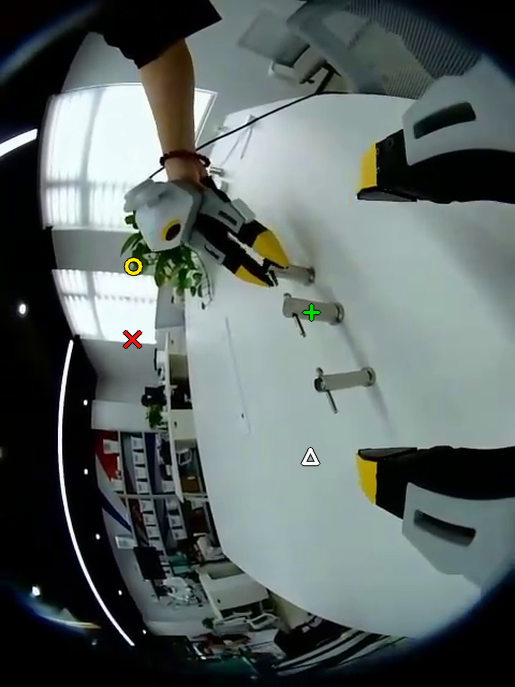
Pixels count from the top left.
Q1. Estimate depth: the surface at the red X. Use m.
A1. 4.10

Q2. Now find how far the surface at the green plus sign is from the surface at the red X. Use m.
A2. 4.72

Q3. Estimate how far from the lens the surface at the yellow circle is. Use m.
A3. 0.76

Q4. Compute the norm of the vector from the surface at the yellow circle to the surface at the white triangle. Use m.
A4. 0.85

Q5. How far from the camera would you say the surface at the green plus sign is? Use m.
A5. 0.22

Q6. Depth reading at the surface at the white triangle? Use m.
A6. 0.26

